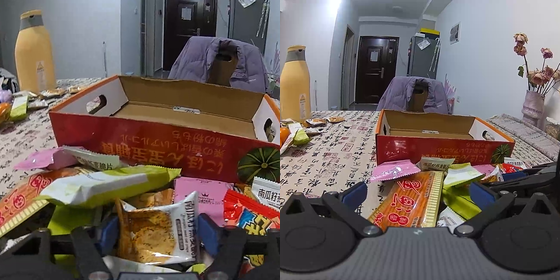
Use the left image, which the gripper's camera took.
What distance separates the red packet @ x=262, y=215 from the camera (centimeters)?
It's roughly 12.9 cm from the lens.
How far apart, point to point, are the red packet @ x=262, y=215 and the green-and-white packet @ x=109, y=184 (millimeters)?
Roughly 122 mm in a straight line.
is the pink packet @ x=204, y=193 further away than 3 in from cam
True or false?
true
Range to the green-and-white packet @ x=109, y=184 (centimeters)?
Estimated at 14.7 cm.
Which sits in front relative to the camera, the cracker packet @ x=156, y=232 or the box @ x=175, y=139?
The nearer one is the cracker packet.
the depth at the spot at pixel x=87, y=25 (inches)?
Roughly 100.4 in.
